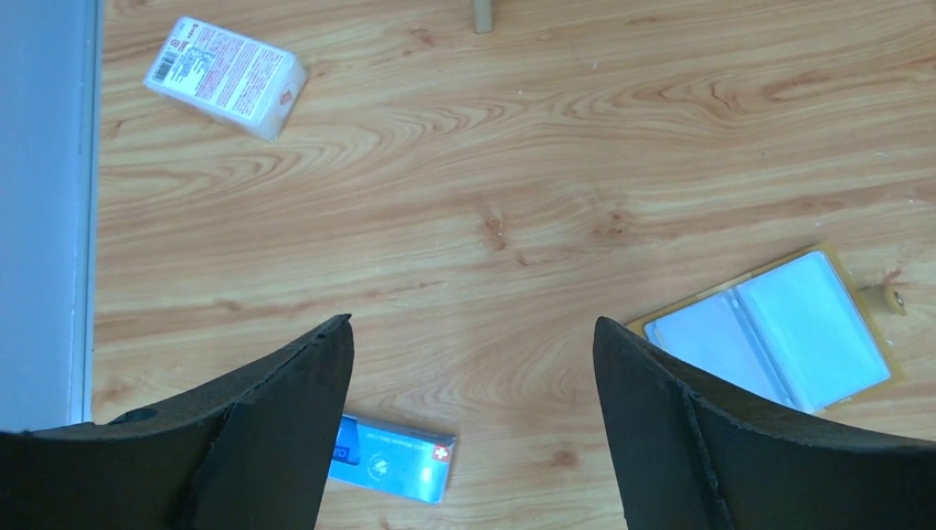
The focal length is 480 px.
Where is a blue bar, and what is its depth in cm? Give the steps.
Position in the image: (397, 469)
Edge pixels: (384, 493), (398, 425)
Span in the image = sqrt((398 - 384)^2 + (493 - 425)^2) = 69 px
True span ≈ 4.2 cm
Depth = focal length * true span / span in the image = 480 * 4.2 / 69 = 29.2 cm
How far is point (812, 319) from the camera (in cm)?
32.1
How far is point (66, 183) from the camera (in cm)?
39.7
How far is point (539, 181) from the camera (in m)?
0.37
